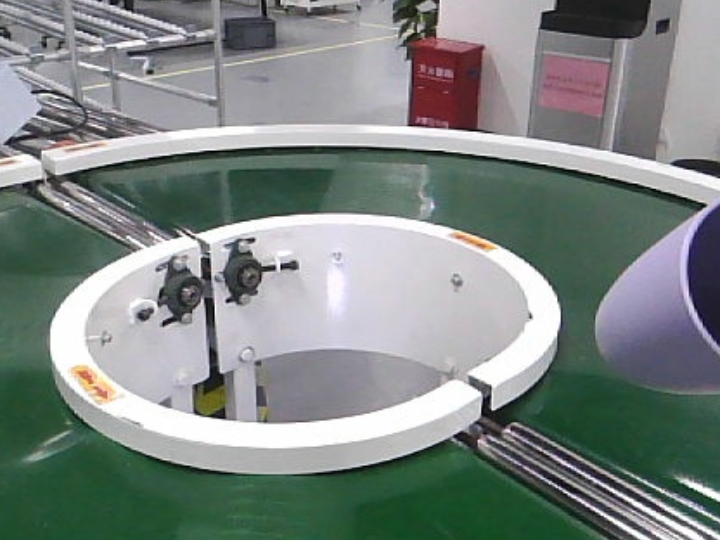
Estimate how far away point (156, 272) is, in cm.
120.3
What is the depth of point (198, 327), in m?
1.292
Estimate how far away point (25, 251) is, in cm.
133.5
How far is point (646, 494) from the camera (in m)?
0.836
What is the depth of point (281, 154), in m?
1.807
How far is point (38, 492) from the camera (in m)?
0.813
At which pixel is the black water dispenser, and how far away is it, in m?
(604, 70), 3.314 m
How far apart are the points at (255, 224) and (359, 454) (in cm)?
59.4
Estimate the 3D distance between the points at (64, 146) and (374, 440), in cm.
113.6
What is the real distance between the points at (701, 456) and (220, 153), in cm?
119.2
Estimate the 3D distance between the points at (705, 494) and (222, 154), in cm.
123.3
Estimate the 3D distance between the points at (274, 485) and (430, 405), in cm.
17.9
